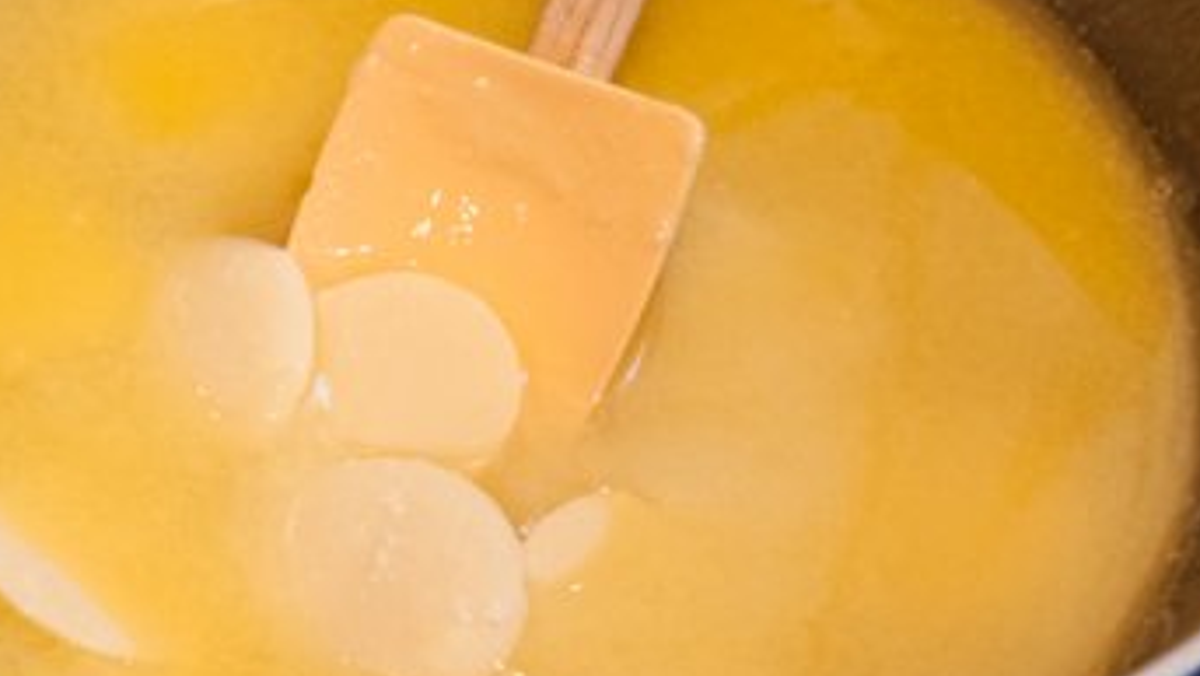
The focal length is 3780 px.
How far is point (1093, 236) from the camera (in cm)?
44.6
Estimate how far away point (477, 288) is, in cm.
42.6
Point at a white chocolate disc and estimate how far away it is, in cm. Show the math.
Pixel: (404, 572)
Endpoints: (302, 488), (509, 649)
Span in the image = sqrt((509 - 302)^2 + (649 - 488)^2) = 262 px
True span ≈ 2.8 cm
Depth = focal length * true span / span in the image = 3780 * 2.8 / 262 = 40.4 cm
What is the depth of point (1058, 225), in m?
0.446
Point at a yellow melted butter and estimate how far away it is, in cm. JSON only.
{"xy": [750, 443], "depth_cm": 42.1}
